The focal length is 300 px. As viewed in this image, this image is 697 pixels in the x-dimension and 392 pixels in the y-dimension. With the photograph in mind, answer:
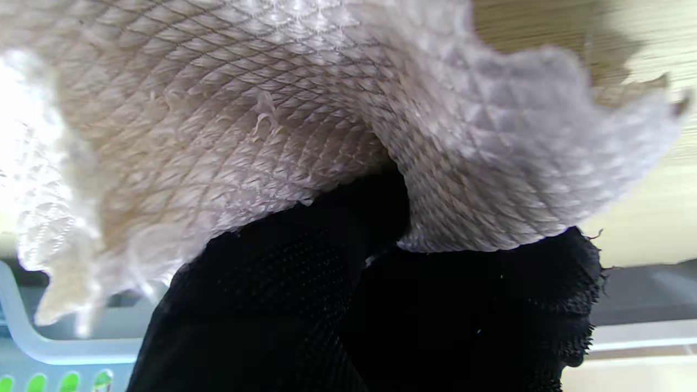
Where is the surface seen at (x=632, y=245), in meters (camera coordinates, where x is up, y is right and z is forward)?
(-0.053, 0.304, 0.327)

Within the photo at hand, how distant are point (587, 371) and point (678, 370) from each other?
13.0 cm

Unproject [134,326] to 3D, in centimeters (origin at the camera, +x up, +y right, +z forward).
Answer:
(-8.5, -13.9, 18.7)

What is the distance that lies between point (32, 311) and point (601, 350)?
2.292 ft

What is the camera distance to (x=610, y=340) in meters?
0.48

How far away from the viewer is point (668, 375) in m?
0.46

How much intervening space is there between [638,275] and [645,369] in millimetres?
145

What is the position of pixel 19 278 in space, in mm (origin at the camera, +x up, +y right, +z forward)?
(-56, -224, 191)

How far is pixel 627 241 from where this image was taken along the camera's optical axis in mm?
306

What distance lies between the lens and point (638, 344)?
1.565 feet

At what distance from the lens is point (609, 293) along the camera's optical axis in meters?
0.51

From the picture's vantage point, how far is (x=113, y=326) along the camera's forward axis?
0.19 m

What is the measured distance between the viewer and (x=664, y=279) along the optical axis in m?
0.51

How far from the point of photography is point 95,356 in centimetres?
17.2

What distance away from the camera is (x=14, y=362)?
177 mm
